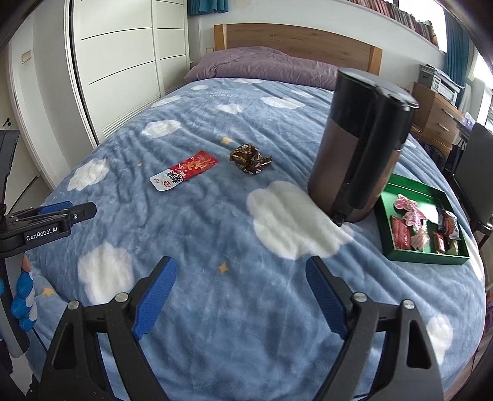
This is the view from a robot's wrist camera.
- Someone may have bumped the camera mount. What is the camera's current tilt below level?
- 48 degrees
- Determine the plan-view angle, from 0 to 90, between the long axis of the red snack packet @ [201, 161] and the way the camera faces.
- 47 degrees
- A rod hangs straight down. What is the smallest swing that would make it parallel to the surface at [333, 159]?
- 2 degrees
